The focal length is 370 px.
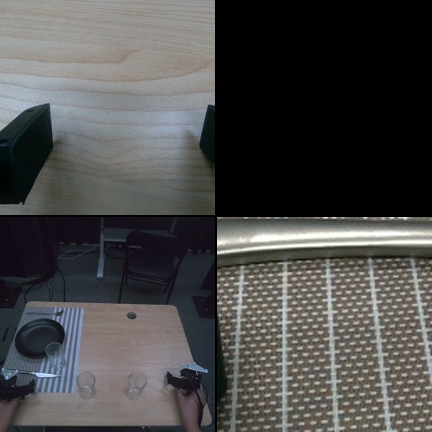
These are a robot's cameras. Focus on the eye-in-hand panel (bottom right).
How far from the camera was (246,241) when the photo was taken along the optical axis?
0.11m

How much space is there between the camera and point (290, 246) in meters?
0.11

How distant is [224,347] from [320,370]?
2.7 cm

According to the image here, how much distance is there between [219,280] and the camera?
112 millimetres

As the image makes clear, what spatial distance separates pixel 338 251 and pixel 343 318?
21mm

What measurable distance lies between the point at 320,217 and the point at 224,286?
0.04m

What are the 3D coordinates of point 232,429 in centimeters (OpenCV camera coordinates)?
(-2.2, 2.6, 9.5)

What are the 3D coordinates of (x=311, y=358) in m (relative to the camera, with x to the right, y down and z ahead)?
(-0.003, 0.009, 0.100)

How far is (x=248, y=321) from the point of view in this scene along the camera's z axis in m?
0.11

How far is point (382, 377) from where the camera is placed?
96 mm

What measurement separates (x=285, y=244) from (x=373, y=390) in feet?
0.16

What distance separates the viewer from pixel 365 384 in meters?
0.10

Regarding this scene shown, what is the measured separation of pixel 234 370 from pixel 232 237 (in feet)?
0.13

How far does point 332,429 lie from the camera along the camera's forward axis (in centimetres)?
9.2

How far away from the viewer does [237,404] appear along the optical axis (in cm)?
9.7

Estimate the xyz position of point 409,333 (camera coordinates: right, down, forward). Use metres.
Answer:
(0.024, 0.003, 0.099)

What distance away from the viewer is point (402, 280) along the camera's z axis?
0.347 ft
